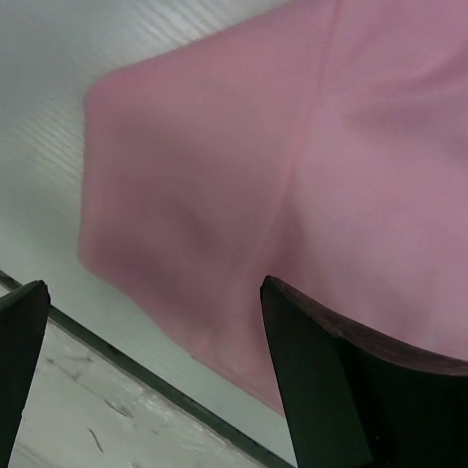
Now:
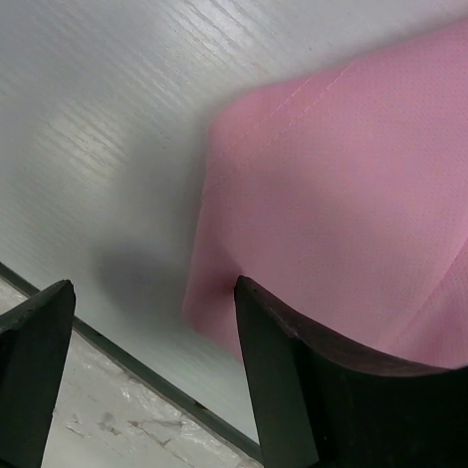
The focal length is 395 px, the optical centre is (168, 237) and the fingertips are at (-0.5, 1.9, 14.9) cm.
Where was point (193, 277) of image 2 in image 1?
[84, 223]
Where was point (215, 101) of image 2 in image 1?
[87, 78]
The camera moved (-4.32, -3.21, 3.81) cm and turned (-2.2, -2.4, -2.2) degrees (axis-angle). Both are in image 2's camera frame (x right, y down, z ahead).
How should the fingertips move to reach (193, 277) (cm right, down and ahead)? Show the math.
Match in image 1: (84, 223)
Lens distortion: small
With the camera's turn undone = (84, 223) rotated by (2.2, 2.4, 2.2) degrees = (102, 205)
Disparity in x = 102 - 193 = -91 px
Pixels from centre = 102 - 168 = -66 px
Depth = (focal length × move right - pixels from centre × move ahead) / disparity = (395 × (-4.32) - (-66) × 3.81) / (-91) = (-1706.4 - (-251.46)) / (-91) = -1454.94 / (-91) = 16.0 cm
Right of the camera = (x - centre x) × depth / focal length = (193 - 168) × 16.0 / 395 = 1.0 cm
Down from the camera = (y - centre y) × depth / focal length = (277 - 237) × 16.0 / 395 = 1.6 cm
Offset = (right, down, depth) - fingertips = (1.0, 1.6, 16.0) - (-0.5, 1.9, 14.9) = (1.5, -0.3, 1.1) cm
Between the fingers? maybe
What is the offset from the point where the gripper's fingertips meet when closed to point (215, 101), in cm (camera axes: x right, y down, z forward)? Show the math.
Match in image 1: (87, 78)
Lens distortion: small
With the camera's turn undone = (87, 78) rotated by (2.2, 2.4, 2.2) degrees = (109, 59)
Disparity in x = 109 - 215 = -106 px
Pixels from centre = 109 - 168 = -59 px
Depth = (focal length × move right - pixels from centre × move ahead) / disparity = (395 × (-4.32) - (-59) × 3.81) / (-106) = (-1706.4 - (-224.79)) / (-106) = -1481.61 / (-106) = 14.0 cm
Right of the camera = (x - centre x) × depth / focal length = (215 - 168) × 14.0 / 395 = 1.7 cm
Down from the camera = (y - centre y) × depth / focal length = (101 - 237) × 14.0 / 395 = -4.8 cm
Offset = (right, down, depth) - fingertips = (1.7, -4.8, 14.0) - (-0.5, 1.9, 14.9) = (2.2, -6.7, -0.9) cm
Between the fingers? no
